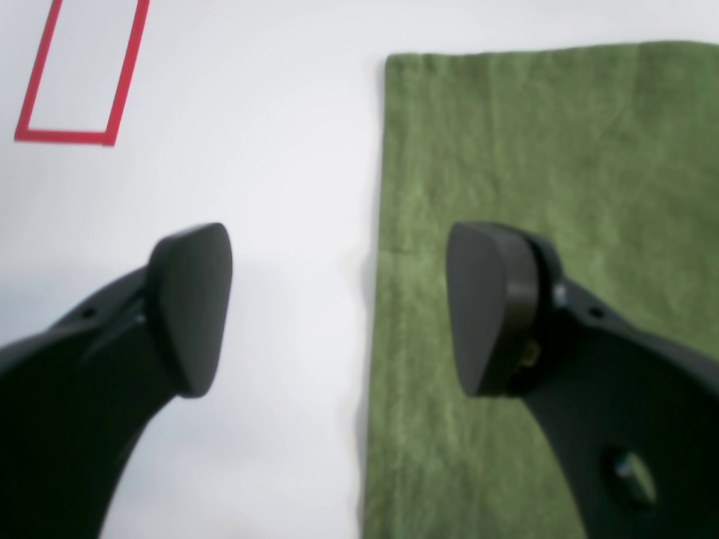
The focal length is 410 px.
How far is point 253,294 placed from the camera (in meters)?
0.222

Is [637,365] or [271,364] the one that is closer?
[637,365]

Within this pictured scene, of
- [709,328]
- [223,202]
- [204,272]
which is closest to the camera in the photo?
[204,272]

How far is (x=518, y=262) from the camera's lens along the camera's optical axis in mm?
76

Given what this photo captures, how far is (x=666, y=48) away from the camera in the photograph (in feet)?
0.642

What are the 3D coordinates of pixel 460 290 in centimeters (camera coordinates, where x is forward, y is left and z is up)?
(9.7, -2.4, -0.5)

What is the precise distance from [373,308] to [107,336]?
146mm

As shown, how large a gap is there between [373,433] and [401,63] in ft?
0.637

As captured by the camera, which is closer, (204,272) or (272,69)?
(204,272)

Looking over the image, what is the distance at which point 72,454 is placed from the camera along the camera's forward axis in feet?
0.198

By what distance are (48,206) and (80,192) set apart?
0.082 ft

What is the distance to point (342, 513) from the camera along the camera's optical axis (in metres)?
0.184

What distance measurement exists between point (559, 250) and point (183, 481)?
0.220m

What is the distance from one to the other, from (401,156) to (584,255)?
10.1cm

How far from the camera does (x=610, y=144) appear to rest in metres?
0.194

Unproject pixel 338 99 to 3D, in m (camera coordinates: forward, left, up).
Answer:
(0.233, 0.012, 0.097)

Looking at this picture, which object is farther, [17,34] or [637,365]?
[17,34]

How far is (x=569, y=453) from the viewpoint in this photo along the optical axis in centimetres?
7.8

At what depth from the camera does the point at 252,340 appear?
21.6 cm

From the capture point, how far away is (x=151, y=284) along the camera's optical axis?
75mm

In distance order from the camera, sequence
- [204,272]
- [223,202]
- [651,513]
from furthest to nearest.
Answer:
1. [223,202]
2. [204,272]
3. [651,513]

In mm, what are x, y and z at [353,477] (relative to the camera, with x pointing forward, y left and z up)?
(186, 3, -96)

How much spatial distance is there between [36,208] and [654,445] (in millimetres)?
336
